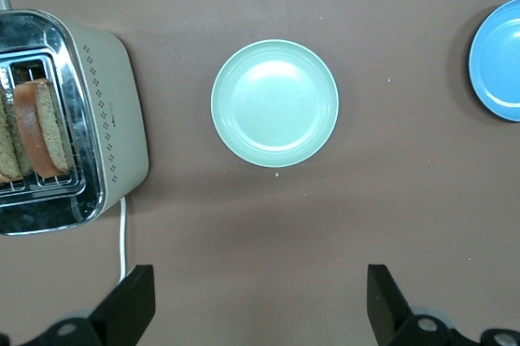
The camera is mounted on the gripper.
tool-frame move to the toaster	26 centimetres left; 14 centimetres up; 23 centimetres forward.
